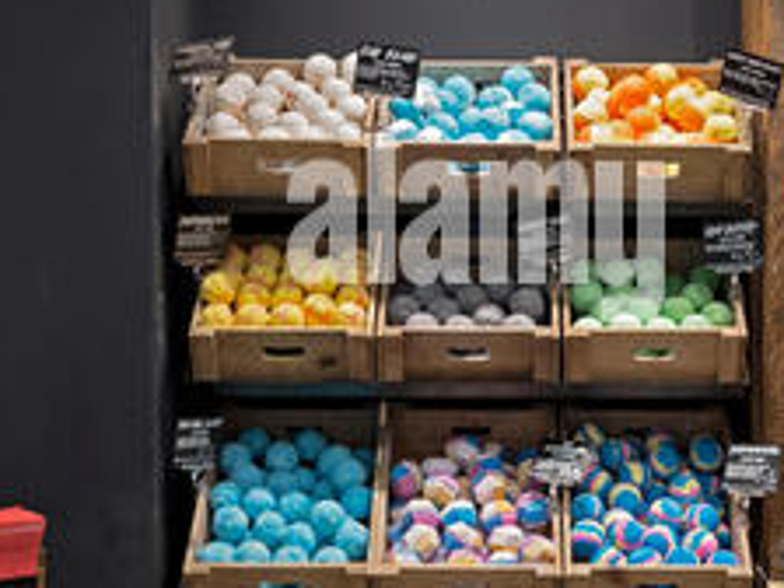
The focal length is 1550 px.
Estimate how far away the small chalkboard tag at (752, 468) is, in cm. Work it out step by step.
Edges: (724, 472), (780, 472)
True size ≈ 12.0 cm
Size in the image = 780 - 724 = 56 px
Depth = focal length · true size / size in the image = 1550 · 12.0 / 56 = 332.1 cm
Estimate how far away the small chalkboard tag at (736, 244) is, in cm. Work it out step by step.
Edges: (702, 247), (762, 247)
True size ≈ 13.0 cm
Size in the image = 762 - 702 = 60 px
Depth = focal length · true size / size in the image = 1550 · 13.0 / 60 = 335.8 cm
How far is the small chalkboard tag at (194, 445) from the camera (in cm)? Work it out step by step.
Edges: (195, 417), (195, 482)
True size ≈ 14.0 cm
Size in the image = 482 - 417 = 65 px
Depth = focal length · true size / size in the image = 1550 · 14.0 / 65 = 333.8 cm
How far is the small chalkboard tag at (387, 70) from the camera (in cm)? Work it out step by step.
Edges: (353, 70), (420, 70)
True size ≈ 14.5 cm
Size in the image = 420 - 353 = 67 px
Depth = focal length · true size / size in the image = 1550 · 14.5 / 67 = 335.4 cm
